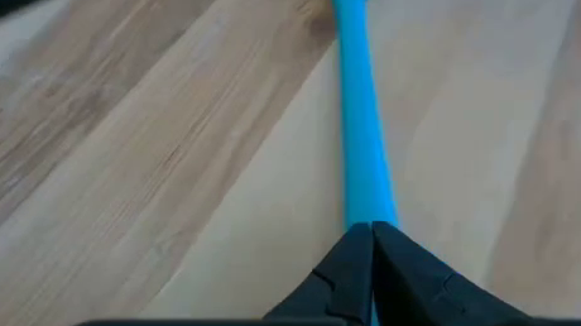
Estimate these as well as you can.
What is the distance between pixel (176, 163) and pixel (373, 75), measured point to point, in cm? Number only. 7.7
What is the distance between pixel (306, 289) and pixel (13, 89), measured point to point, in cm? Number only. 11.1
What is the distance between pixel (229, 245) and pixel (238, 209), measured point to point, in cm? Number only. 1.1
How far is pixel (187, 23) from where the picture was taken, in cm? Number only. 14.5
